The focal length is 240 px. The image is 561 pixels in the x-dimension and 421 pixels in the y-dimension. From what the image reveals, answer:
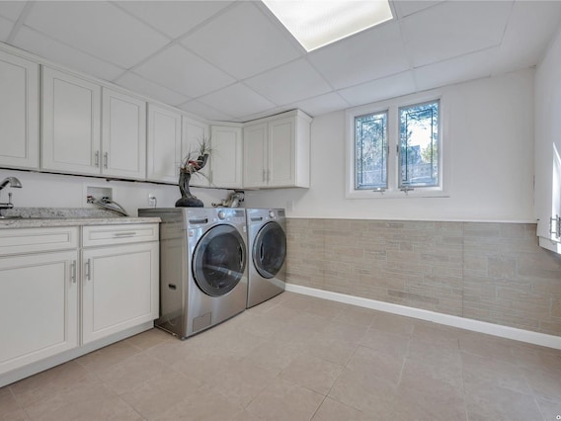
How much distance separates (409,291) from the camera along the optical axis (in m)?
2.48

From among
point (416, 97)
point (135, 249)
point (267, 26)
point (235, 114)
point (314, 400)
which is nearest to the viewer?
point (314, 400)

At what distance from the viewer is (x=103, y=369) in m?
1.61

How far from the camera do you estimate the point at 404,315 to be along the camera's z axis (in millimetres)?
2491

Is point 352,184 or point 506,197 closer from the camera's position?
point 506,197

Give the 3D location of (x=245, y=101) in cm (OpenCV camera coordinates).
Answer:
(-39, -121, 270)

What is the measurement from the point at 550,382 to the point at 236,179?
3.24 m

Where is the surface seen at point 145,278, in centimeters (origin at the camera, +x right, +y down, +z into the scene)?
(-116, 58, 206)

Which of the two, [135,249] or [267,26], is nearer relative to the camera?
[267,26]

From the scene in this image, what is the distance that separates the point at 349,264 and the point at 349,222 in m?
0.48

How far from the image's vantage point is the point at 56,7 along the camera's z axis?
4.61 feet

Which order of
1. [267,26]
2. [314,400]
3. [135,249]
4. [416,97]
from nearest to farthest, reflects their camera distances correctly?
[314,400]
[267,26]
[135,249]
[416,97]

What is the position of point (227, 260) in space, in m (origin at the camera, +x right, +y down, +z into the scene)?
(-0.52, 0.49, 2.38)

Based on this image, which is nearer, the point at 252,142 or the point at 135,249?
the point at 135,249

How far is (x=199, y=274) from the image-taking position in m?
2.06

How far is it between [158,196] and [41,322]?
1.58 meters

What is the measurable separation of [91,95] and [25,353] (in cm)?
198

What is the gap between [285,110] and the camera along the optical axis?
3.01 metres

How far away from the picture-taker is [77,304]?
65.2 inches

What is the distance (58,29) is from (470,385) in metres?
3.44

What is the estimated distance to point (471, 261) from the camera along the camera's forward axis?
7.25 ft

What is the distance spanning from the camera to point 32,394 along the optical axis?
1373 millimetres

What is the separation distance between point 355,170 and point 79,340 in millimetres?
3001
